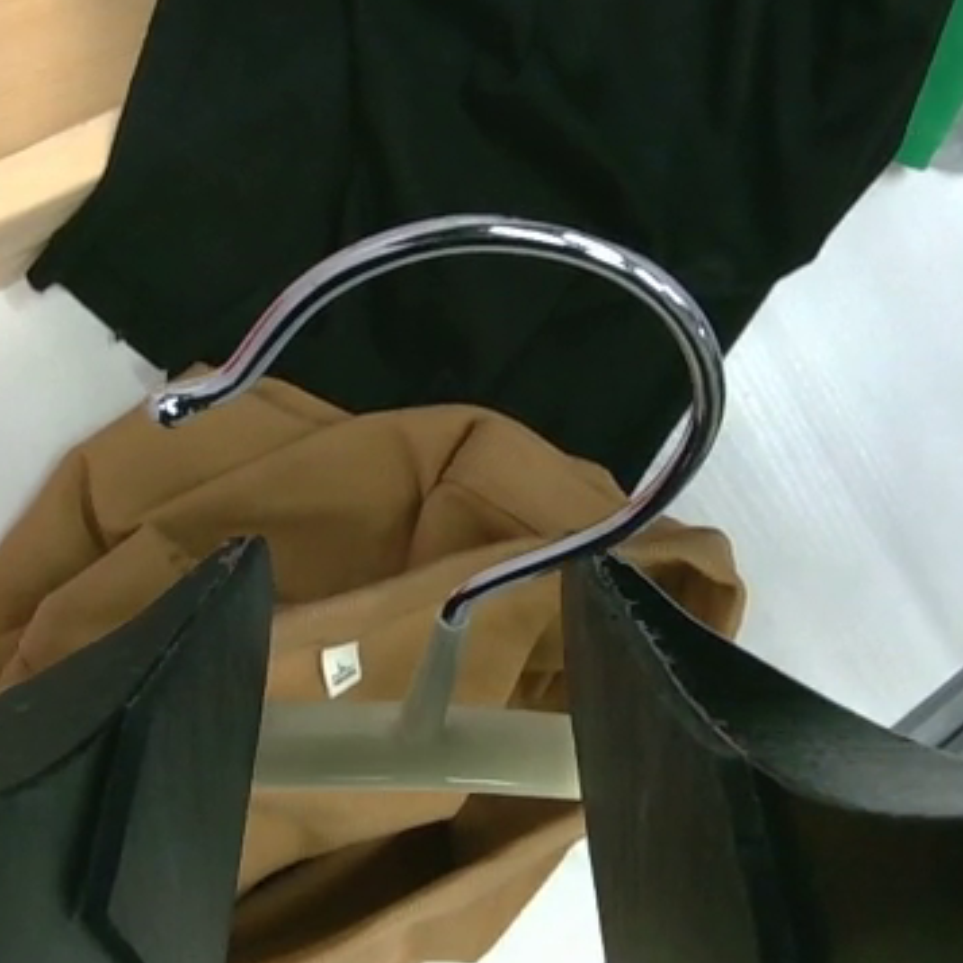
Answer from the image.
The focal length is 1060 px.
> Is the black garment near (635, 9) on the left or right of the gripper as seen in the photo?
right
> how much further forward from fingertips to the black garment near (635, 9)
0.255 m
